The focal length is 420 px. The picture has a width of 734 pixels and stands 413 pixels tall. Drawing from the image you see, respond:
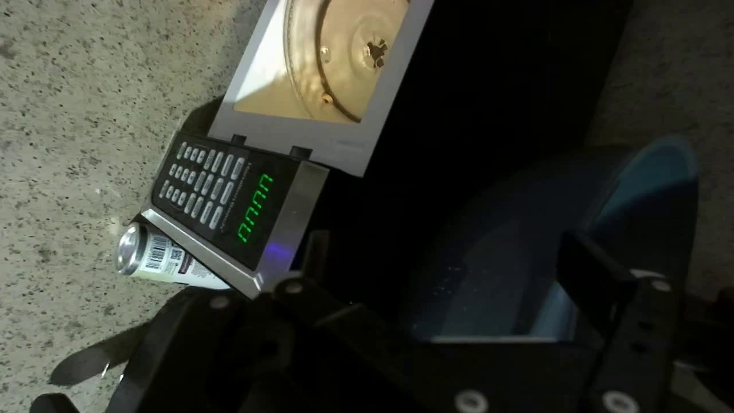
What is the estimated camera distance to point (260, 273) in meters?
0.241

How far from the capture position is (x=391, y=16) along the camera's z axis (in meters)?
0.542

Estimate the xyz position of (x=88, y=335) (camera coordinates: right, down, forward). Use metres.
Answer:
(-0.285, 0.130, 0.427)

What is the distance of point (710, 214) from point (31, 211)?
2.089 ft

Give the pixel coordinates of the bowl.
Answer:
(499, 258)

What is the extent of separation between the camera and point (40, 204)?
1.243ft

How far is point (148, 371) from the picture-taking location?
40.5cm

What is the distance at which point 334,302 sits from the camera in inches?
4.28

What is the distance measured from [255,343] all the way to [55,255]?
0.388 m

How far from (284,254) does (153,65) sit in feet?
0.972

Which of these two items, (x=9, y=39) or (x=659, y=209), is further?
(x=9, y=39)

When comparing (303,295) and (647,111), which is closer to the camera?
(303,295)

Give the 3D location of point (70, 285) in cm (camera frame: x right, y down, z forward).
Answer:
(-29.0, 7.6, 40.8)

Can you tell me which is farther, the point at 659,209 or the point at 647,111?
the point at 647,111

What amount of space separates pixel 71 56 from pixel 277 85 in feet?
0.602

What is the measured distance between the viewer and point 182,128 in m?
0.448

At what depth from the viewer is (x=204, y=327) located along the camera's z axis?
97 millimetres

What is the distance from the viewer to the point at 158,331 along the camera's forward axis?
0.431 m
